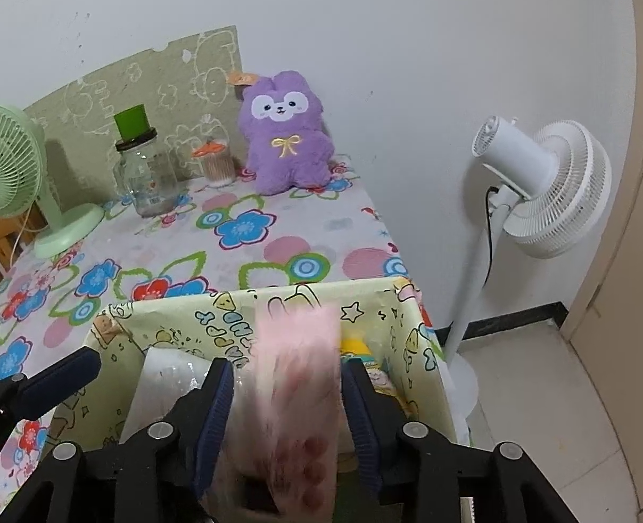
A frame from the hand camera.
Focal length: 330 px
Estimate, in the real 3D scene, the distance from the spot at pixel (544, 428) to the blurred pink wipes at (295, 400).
111.7 cm.
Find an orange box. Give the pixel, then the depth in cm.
This photo doesn't show any orange box.
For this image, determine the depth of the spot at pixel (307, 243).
38.3 cm.
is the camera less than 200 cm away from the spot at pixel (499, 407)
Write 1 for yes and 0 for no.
1
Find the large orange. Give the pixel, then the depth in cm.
No large orange in view, so I can't say.
